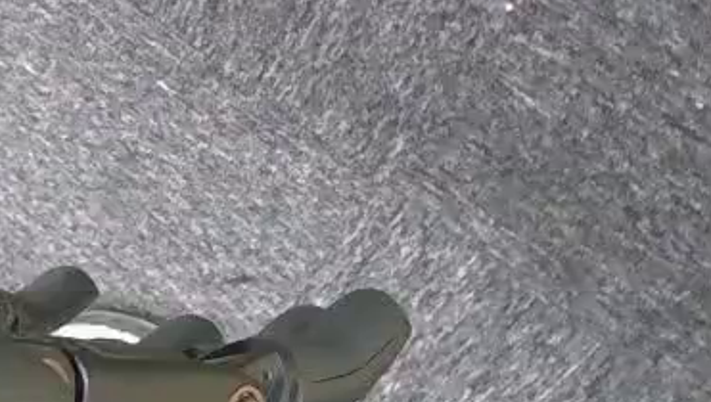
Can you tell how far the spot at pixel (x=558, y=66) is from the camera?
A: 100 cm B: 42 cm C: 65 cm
C
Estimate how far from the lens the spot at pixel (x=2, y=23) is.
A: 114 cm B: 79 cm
B
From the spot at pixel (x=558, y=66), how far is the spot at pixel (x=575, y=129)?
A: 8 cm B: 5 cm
B
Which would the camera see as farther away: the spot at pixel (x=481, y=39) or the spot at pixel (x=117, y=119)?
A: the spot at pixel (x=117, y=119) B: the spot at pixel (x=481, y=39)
A
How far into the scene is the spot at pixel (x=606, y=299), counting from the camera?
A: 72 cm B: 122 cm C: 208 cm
A
